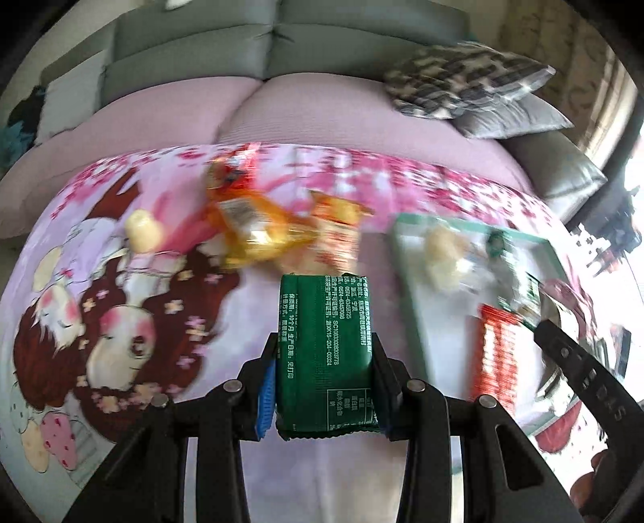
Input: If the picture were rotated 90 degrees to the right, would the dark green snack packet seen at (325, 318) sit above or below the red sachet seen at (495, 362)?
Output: above
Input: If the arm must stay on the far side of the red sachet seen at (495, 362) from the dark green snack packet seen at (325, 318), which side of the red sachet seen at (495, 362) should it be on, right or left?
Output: right
